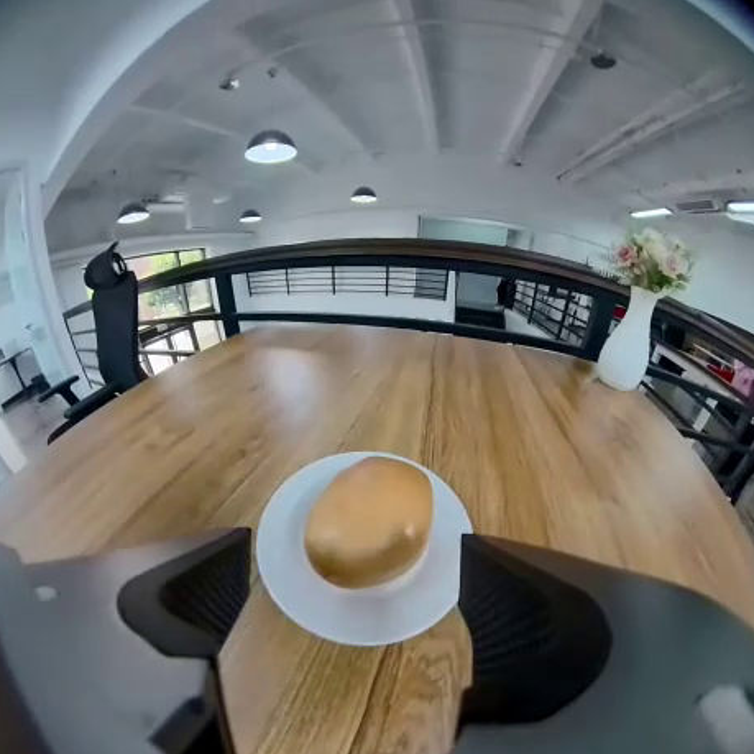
Side to side, the width of the bun is about seven centimetres.
